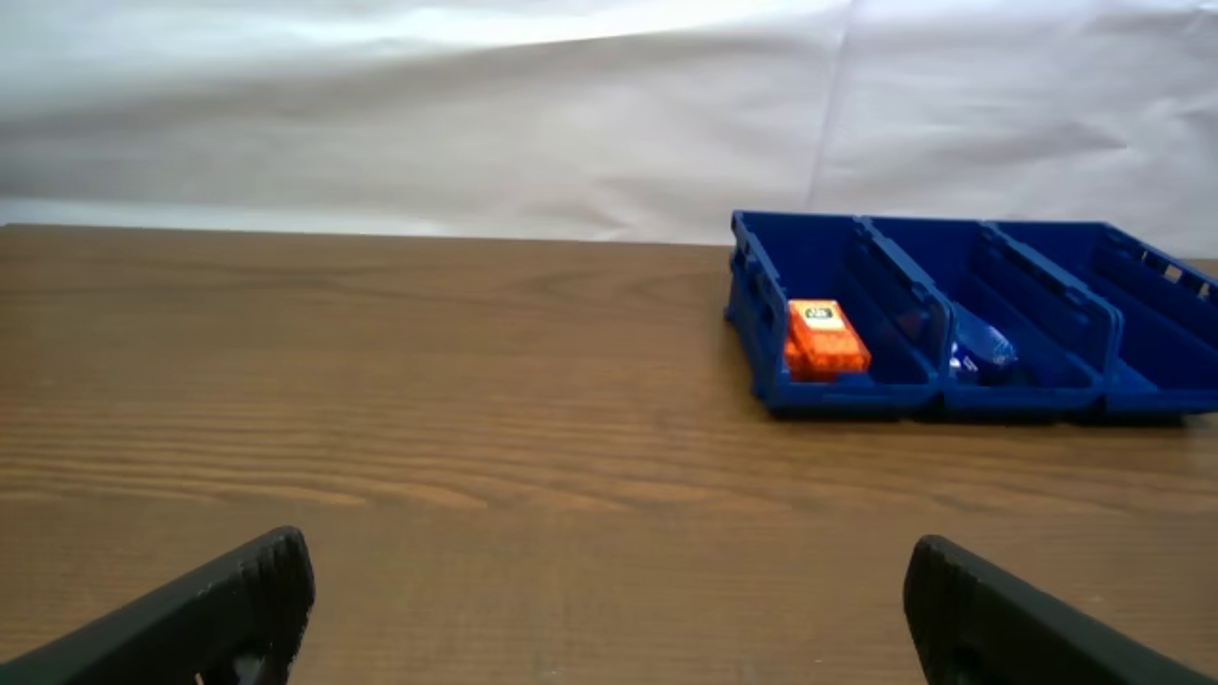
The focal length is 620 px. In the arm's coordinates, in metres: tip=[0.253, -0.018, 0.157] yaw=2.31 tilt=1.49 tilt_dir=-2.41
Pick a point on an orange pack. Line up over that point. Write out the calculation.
Orange pack: pixel (826, 352)
Where the gripper would land: below the picture
Offset right in the picture ≈ 0.131 m
Offset up in the picture ≈ 0.264 m
Picture right, in the arm's axes = (cos(yaw), sin(yaw)) = (cos(2.31), sin(2.31)) = (-0.674, 0.739)
Picture up, in the arm's axes = (-sin(yaw), cos(yaw)) = (-0.739, -0.674)
Move = offset right · picture right + offset up · picture up = 0.131 · (-0.674, 0.739) + 0.264 · (-0.739, -0.674) = (-0.283, -0.081) m
Target = tip + move = (0.253, -0.018) + (-0.283, -0.081) = (-0.030, -0.099) m
Distance to move = √((-0.283)² + (-0.081)²) = 0.294 m
Already lined up (within 0.02 m)? 0.294 ≥ 0.02, so no
